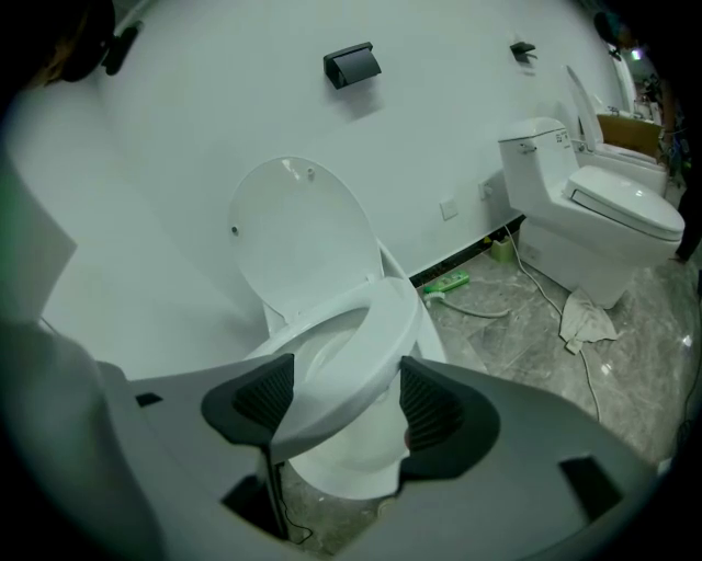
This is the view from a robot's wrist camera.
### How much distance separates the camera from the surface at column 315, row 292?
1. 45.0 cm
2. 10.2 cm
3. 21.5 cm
1

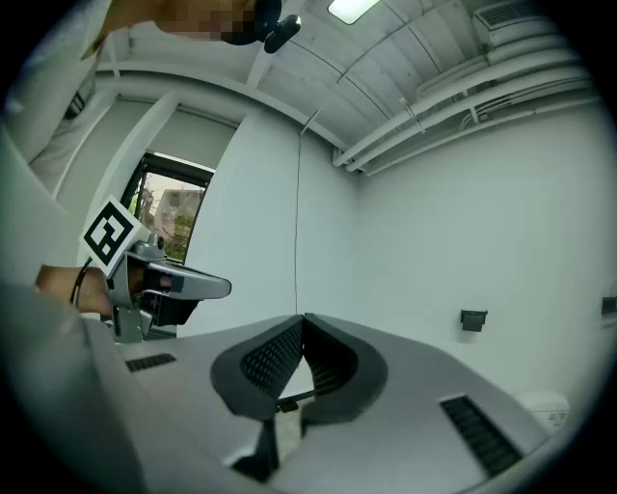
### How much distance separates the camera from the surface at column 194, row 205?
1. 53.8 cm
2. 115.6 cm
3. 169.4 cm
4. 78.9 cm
2

